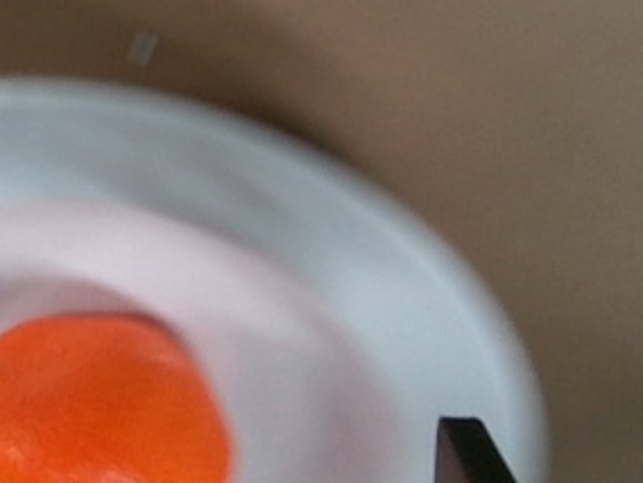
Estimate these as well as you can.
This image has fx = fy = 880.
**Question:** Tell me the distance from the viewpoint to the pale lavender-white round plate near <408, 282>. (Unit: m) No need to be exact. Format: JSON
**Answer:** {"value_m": 0.20}

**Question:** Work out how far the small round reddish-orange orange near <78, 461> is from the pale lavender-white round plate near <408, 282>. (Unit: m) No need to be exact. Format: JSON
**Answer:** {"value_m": 0.08}

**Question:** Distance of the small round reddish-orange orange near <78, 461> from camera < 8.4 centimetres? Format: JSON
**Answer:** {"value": false}

